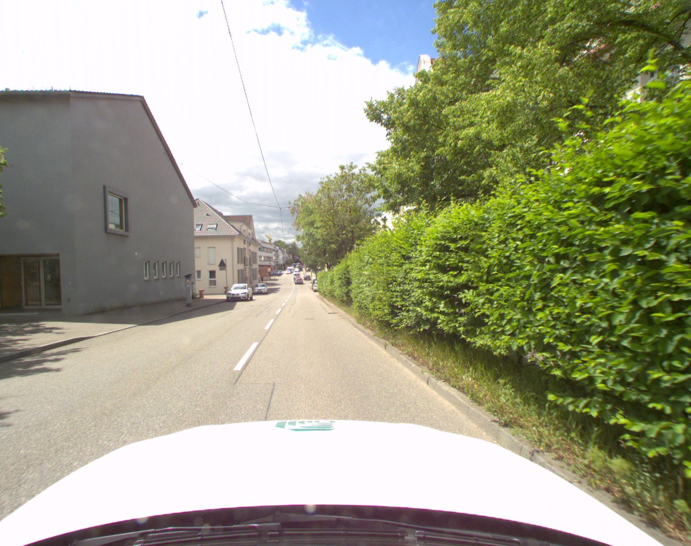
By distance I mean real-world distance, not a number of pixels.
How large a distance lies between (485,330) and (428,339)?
267 centimetres

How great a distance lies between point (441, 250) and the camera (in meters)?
5.65

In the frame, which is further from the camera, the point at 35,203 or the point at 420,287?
the point at 35,203

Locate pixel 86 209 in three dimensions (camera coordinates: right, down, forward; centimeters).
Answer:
(-1224, -294, 1611)

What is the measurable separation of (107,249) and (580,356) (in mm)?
20949

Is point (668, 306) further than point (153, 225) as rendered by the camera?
No

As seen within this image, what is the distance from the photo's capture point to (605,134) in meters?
2.99

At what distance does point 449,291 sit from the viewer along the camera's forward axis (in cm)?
557

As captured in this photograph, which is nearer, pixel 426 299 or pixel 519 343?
pixel 519 343

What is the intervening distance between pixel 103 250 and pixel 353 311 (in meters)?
13.3

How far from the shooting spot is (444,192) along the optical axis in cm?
1041

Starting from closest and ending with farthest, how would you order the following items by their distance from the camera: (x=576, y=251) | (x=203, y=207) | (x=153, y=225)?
(x=576, y=251) < (x=153, y=225) < (x=203, y=207)

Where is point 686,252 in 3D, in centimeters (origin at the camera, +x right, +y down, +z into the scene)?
(176, -10, 219)

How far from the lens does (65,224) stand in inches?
595

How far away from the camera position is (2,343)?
850cm

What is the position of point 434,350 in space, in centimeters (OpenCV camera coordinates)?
(134, 119, 595)

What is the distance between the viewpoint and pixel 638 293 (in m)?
2.41

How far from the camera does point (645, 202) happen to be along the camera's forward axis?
254cm

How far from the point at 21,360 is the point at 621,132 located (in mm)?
10131

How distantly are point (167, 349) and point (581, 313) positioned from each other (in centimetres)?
804

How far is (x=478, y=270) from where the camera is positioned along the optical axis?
168 inches

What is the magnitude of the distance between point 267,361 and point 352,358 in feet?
5.51

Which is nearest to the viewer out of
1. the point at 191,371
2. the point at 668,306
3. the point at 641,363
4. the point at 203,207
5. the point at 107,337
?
the point at 668,306
